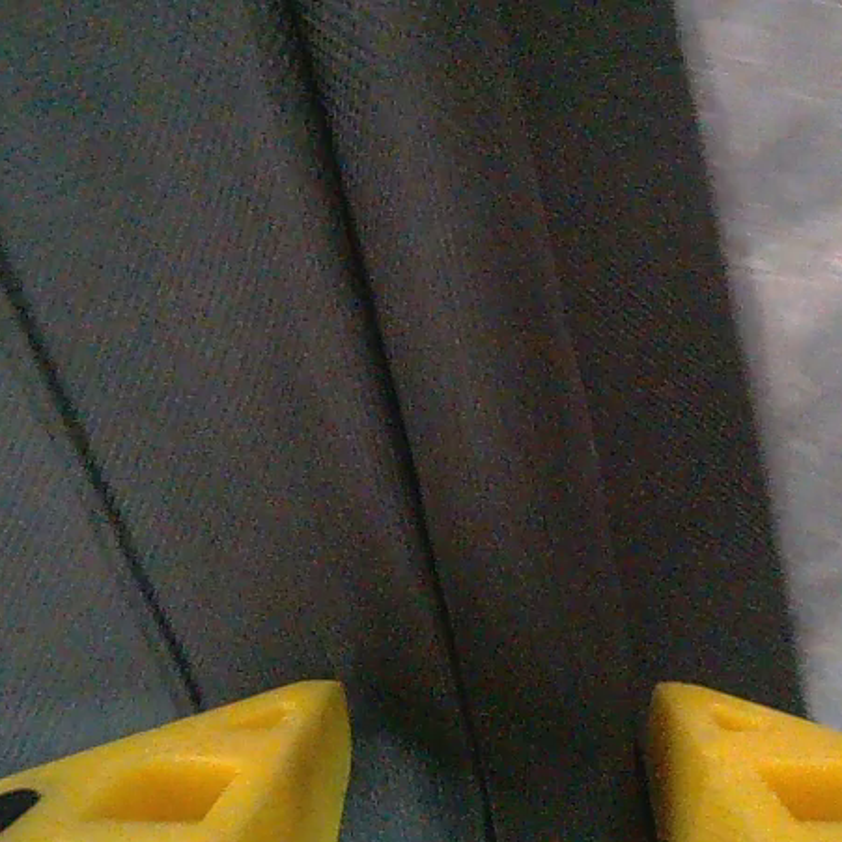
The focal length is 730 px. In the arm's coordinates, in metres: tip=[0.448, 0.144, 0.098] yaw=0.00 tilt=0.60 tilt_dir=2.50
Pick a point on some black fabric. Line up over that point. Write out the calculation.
Black fabric: at (370, 271)
Where the gripper would land: (523, 695)
Gap right in the image ≈ -0.017 m
Gap up in the image ≈ 0.057 m
Image right, in the arm's axes = (cos(yaw), sin(yaw)) = (cos(0.00), sin(0.00)) = (1.000, 0.000)
Image up, in the arm's axes = (-sin(yaw), cos(yaw)) = (0.000, 1.000)
Move = gap right × image right + gap up × image up = -0.017 × (1.000, 0.000) + 0.057 × (0.000, 1.000) = (-0.017, 0.057) m
Goal = tip + move = (0.448, 0.144) + (-0.017, 0.057) = (0.431, 0.201) m
Distance to move = √((-0.017)² + 0.057²) = 0.059 m
Lined up before the move (within 0.02 m)? 0.059 ≥ 0.02, so no
